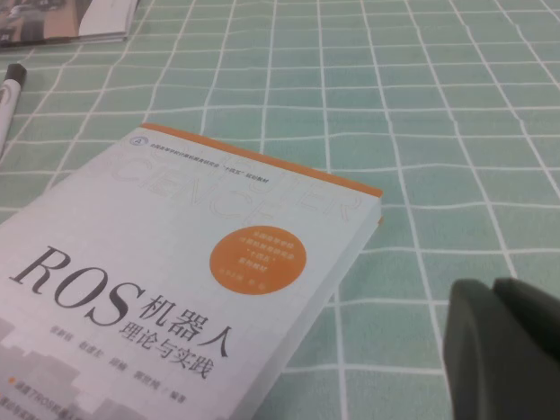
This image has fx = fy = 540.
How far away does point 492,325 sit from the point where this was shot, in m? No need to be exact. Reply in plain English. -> From the viewpoint of this photo, point 492,325 is 0.09 metres away.
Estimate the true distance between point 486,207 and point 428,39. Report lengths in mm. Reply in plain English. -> The 3D distance between point 486,207 and point 428,39 comes to 249 millimetres.
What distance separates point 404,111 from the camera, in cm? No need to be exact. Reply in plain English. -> Point 404,111 is at a depth of 42 centimetres.
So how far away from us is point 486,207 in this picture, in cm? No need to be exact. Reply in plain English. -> The z-distance from the camera to point 486,207 is 33 centimetres.
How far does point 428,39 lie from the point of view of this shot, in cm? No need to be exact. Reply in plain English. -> From where the picture was taken, point 428,39 is about 52 centimetres away.
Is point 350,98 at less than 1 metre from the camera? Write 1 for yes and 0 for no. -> 1
